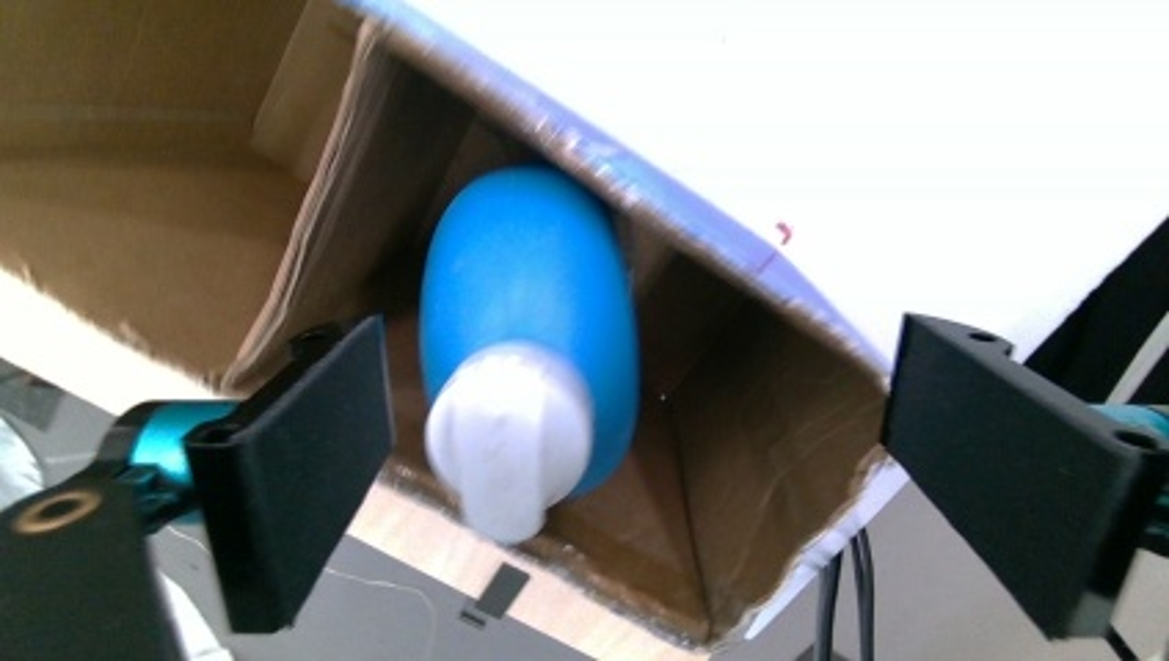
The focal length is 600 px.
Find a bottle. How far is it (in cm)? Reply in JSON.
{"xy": [530, 326], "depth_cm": 12.9}
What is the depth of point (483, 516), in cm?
11.6
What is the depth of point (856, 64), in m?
0.267
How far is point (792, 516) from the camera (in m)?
0.174
